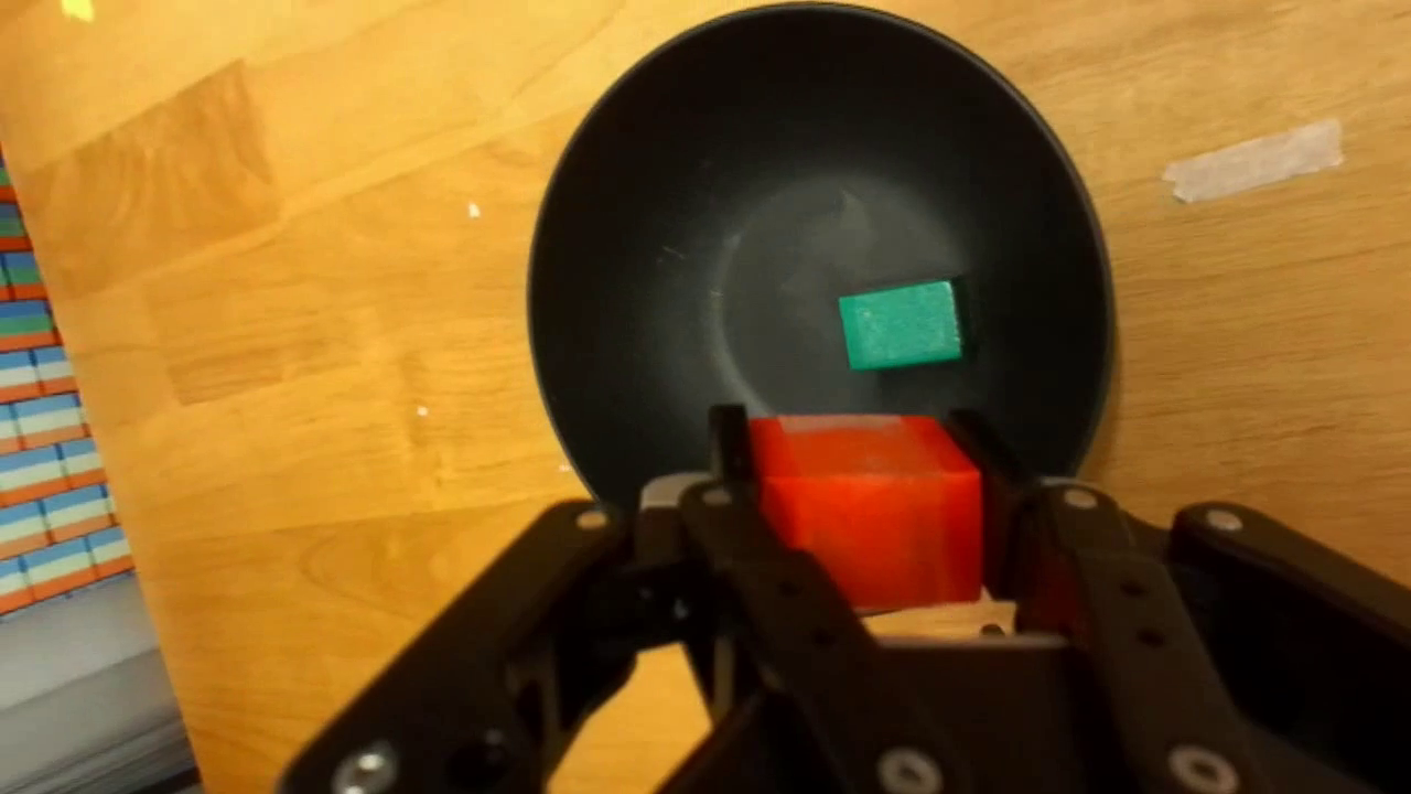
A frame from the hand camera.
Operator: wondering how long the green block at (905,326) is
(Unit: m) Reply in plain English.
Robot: The object referred to as the green block at (905,326) is roughly 0.04 m long.
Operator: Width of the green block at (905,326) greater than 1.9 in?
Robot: No.
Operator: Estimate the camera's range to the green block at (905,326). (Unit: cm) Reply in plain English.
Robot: The green block at (905,326) has a depth from the camera of 25 cm.
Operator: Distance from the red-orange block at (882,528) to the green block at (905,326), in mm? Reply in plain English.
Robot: From the green block at (905,326) to the red-orange block at (882,528) it is 133 mm.
